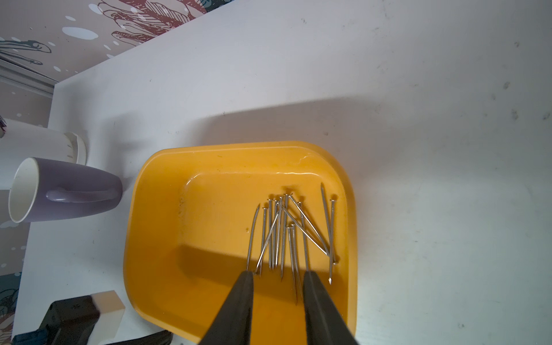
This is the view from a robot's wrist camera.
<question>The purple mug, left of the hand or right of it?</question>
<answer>left</answer>
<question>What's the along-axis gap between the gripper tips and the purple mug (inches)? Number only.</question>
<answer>5.8</answer>
